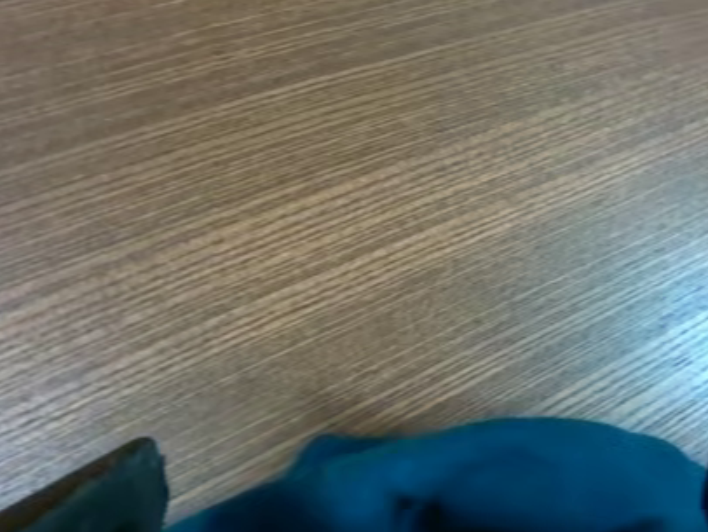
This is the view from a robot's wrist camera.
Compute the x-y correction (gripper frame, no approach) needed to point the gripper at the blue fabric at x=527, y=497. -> 2.2 cm right / 4.1 cm down
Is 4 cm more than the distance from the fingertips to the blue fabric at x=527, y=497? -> no
